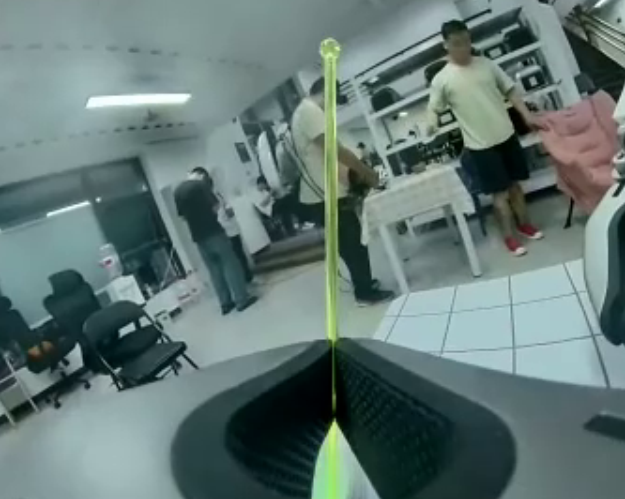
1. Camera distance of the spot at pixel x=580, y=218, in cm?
About 173.3 cm
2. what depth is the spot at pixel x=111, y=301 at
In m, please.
About 3.276 m
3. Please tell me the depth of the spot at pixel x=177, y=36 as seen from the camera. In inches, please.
About 85.7 in
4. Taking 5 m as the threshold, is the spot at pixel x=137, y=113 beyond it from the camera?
Nope
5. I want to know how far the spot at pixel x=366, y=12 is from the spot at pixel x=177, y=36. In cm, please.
About 232.9 cm
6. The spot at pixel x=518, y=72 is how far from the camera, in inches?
About 79.5 in
